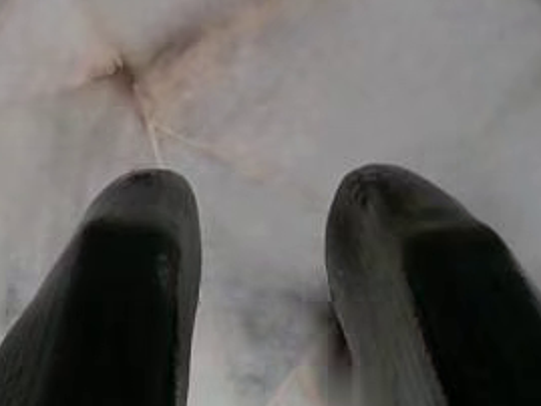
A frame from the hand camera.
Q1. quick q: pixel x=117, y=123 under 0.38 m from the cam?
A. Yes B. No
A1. B.

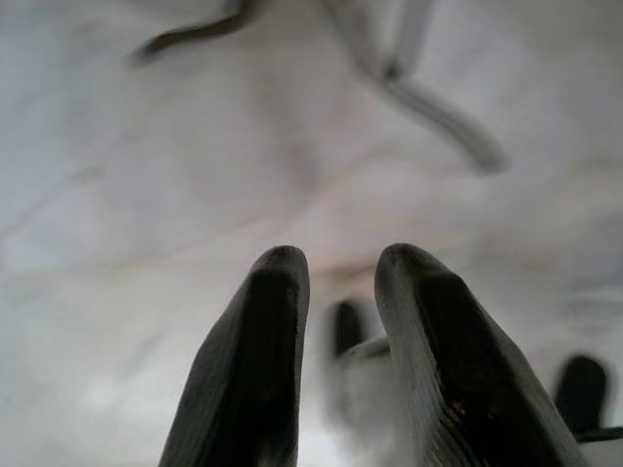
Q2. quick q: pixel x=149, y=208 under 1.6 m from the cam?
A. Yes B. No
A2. A.

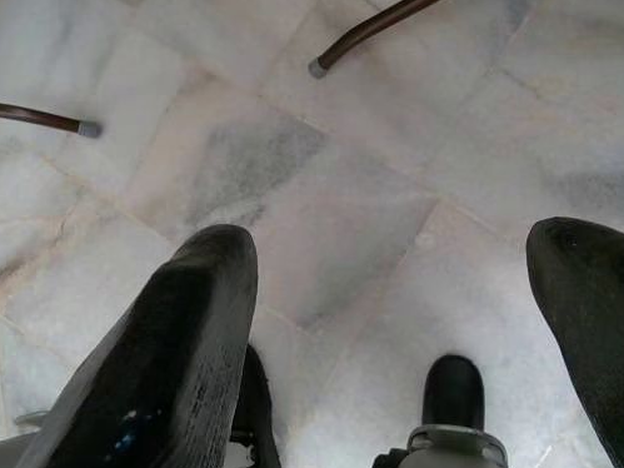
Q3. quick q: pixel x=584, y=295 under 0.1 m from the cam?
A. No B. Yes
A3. B.

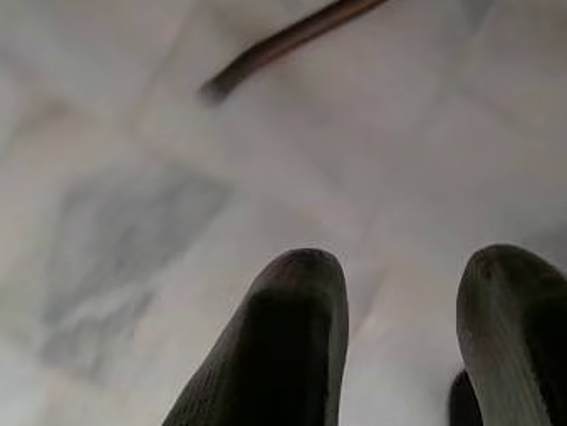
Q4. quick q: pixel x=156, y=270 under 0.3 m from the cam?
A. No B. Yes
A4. A.

